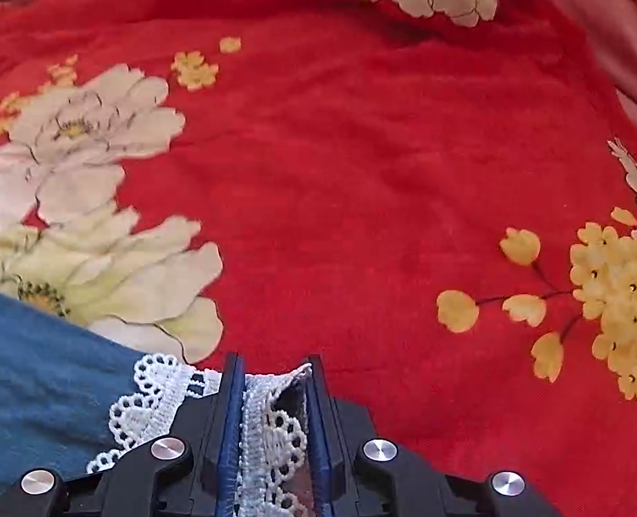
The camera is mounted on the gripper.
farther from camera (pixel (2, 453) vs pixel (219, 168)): Pixel (219, 168).
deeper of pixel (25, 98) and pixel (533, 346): Pixel (25, 98).
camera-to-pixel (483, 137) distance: 0.206 m.
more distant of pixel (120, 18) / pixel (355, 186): Pixel (120, 18).
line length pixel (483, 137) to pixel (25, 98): 0.351 m.
